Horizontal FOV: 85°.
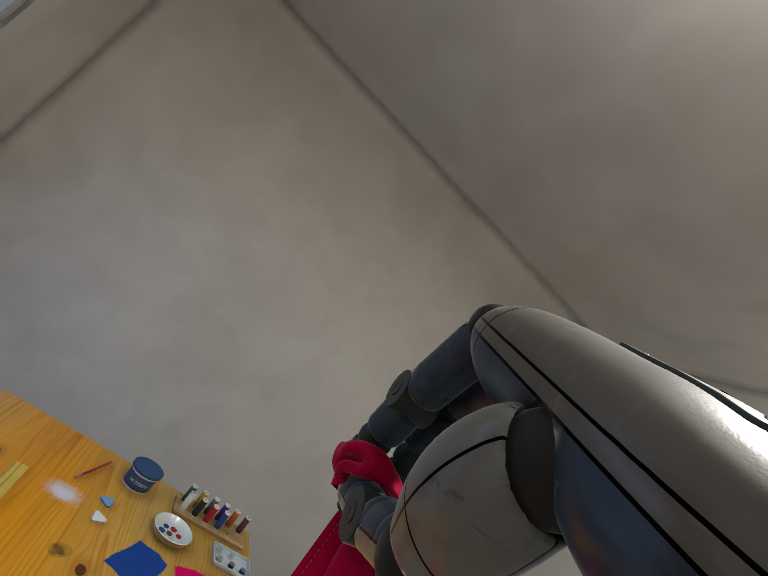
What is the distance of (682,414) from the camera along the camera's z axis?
2.41 inches

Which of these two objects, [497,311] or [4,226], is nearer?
[497,311]

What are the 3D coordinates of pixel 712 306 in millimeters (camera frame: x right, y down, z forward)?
(1314, 74, 1675)

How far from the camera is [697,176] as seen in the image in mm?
1248

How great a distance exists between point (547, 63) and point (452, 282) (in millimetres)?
1207

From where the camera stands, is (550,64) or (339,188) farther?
(339,188)

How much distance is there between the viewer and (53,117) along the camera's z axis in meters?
1.647

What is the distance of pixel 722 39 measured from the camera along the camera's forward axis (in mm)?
931

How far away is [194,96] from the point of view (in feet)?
5.936

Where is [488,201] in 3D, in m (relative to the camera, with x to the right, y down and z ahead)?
(0.537, -0.445, 2.154)

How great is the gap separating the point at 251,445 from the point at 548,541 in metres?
2.122

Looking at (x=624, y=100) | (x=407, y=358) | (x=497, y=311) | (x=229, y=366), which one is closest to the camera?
(x=497, y=311)

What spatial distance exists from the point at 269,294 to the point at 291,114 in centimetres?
84.4

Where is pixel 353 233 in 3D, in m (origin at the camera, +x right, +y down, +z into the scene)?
(-0.151, -0.270, 2.079)

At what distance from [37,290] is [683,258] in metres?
2.496

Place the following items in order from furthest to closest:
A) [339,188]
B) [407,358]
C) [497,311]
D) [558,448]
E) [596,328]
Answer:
[596,328], [407,358], [339,188], [497,311], [558,448]

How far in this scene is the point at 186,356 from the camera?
1.855 m

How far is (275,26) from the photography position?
1.904 m

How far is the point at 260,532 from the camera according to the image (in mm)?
2006

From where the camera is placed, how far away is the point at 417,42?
1.561 metres

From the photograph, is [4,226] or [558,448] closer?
[558,448]

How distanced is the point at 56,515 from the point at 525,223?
6.648ft

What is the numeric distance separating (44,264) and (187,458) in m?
1.001
